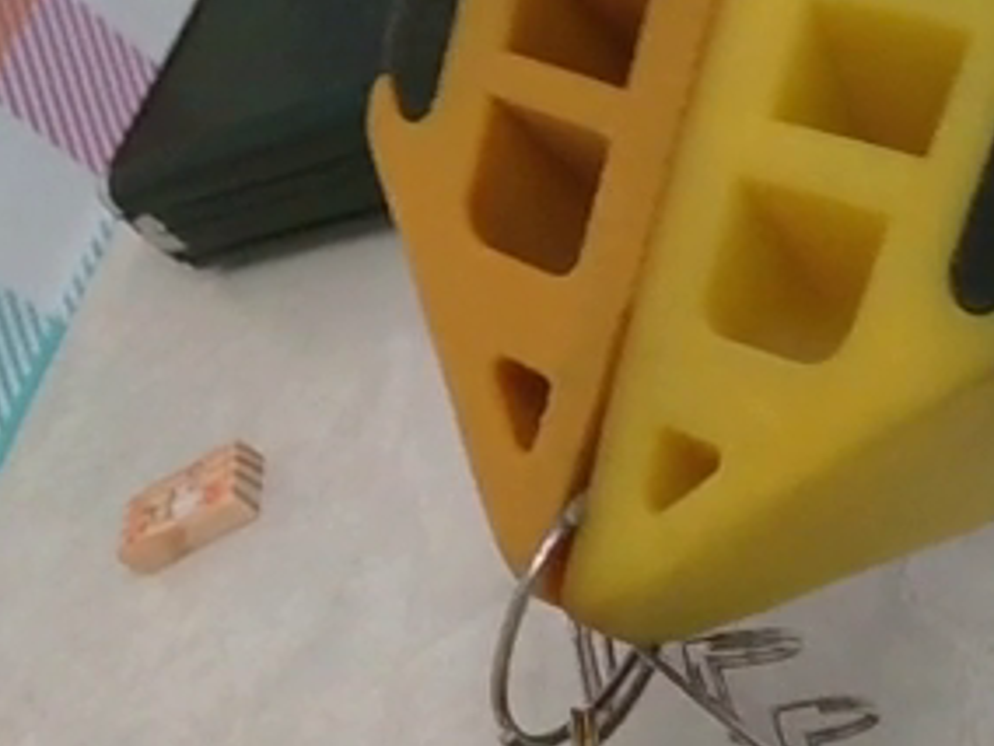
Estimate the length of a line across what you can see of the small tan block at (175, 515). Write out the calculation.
Real size ≈ 6.3 cm
Endpoints: (121, 544), (263, 469)
Size in the image = √((263 - 121)² + (544 - 469)²) = 161 px
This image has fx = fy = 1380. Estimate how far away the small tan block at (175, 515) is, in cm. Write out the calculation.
Distance from the camera = focal length · real size / size in the image = 1380 · 6.3 / 161 = 54.0 cm
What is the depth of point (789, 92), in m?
0.085
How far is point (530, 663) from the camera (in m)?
0.387
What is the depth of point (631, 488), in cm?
9.1
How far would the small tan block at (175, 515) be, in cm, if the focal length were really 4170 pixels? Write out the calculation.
Distance from the camera = focal length · real size / size in the image = 4170 · 6.3 / 161 = 163.2 cm
